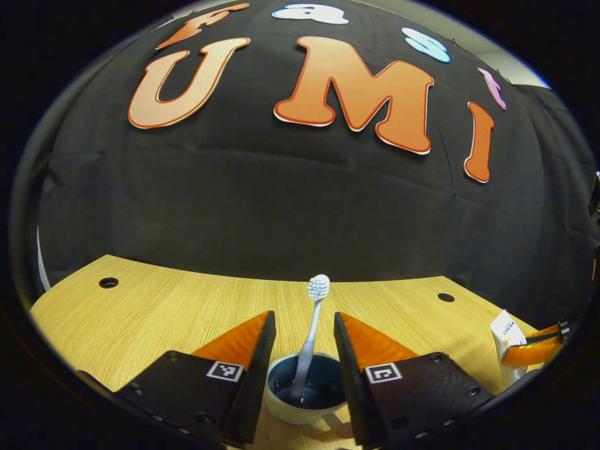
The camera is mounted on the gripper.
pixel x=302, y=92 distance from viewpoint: 33.1 centimetres
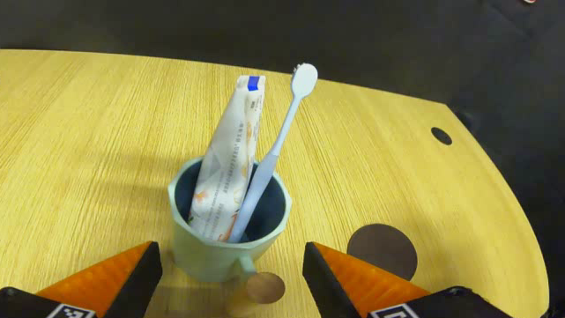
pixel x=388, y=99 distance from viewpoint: 57.9 centimetres
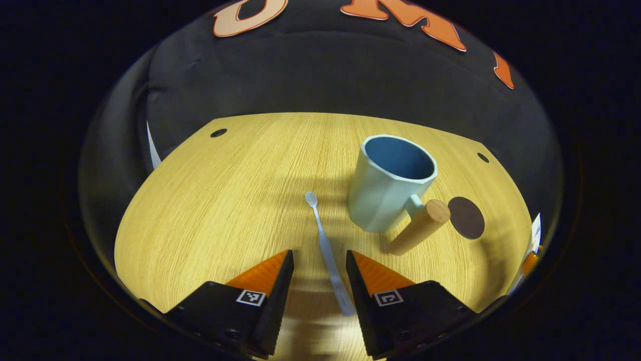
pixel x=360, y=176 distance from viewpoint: 14.7 centimetres
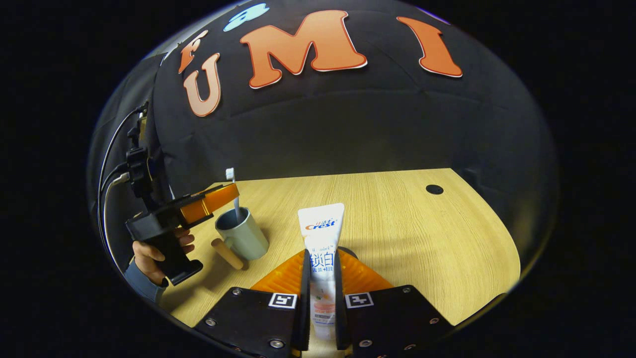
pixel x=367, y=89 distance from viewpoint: 31.9 centimetres
